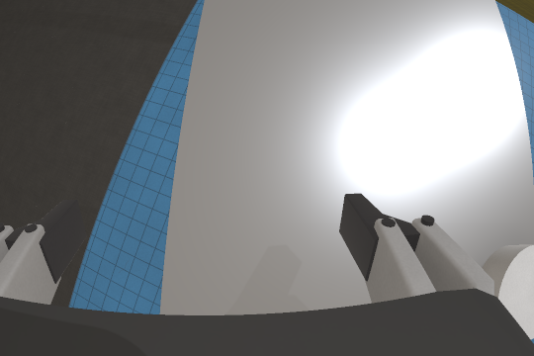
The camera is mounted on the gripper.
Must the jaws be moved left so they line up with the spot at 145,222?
yes
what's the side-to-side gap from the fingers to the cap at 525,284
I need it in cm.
14.7 cm to the right
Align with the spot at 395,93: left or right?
right
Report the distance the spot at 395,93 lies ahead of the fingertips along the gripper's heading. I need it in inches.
about 2.1 in
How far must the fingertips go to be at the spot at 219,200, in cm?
about 3.7 cm
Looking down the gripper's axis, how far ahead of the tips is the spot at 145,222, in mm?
about 35 mm
